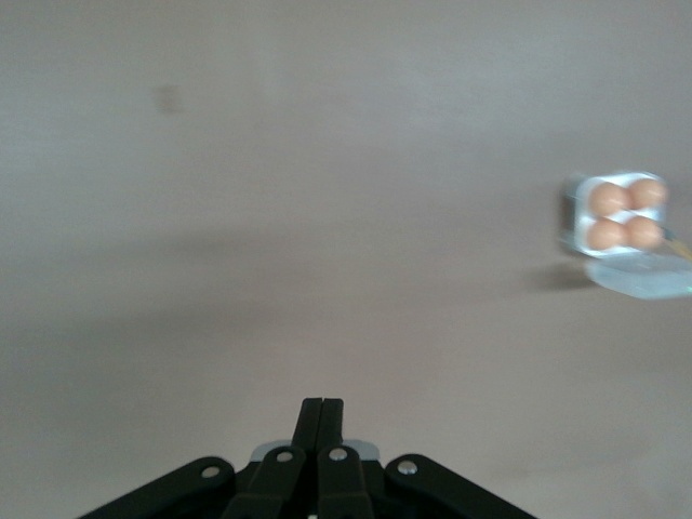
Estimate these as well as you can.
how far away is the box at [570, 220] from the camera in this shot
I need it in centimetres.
54.3 cm

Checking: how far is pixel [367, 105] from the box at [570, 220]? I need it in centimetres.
30.2 cm

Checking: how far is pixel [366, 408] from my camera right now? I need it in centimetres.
58.6 cm

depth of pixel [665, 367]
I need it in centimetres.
61.4 cm

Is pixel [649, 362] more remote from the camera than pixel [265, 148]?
yes

